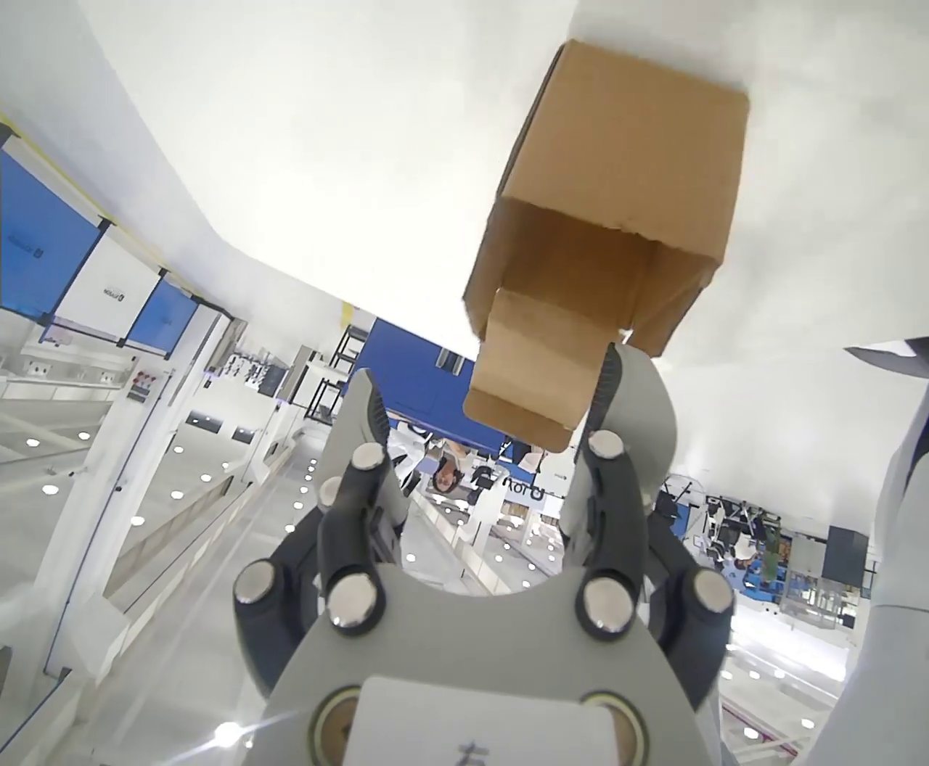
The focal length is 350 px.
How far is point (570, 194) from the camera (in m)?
0.122
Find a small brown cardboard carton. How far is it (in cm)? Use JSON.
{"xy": [639, 167], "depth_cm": 12.4}
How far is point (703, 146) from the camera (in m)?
0.126
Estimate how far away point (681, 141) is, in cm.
12.6
